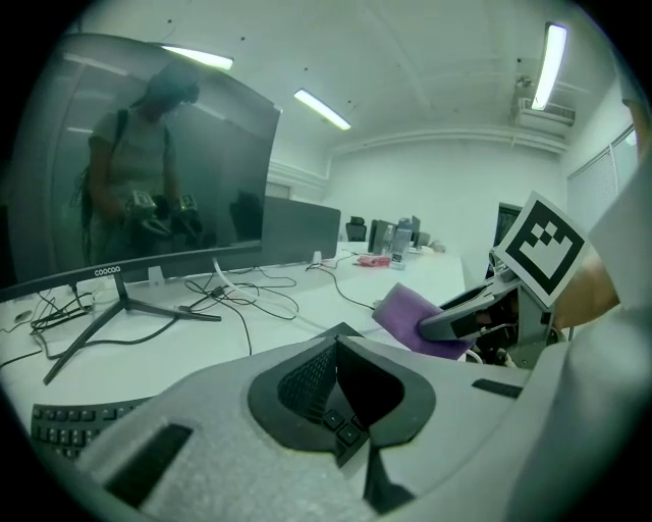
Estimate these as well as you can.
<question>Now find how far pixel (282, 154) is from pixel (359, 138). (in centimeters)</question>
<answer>179.8cm</answer>
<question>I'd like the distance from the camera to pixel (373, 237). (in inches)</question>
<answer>39.8in</answer>
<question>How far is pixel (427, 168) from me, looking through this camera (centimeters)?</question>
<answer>233.7cm</answer>
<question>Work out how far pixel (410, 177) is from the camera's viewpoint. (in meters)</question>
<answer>2.560m</answer>
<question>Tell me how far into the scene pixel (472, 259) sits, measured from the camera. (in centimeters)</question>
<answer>205.5cm</answer>
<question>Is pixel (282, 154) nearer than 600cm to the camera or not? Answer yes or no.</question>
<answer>yes</answer>
